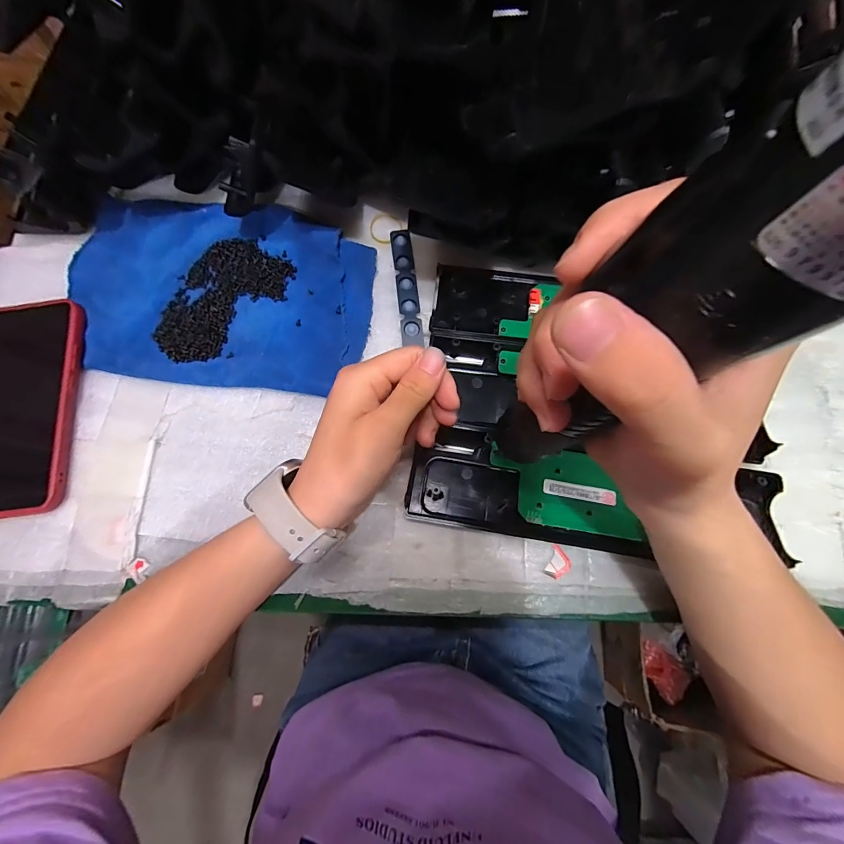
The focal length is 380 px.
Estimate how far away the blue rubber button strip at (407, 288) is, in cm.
31.4
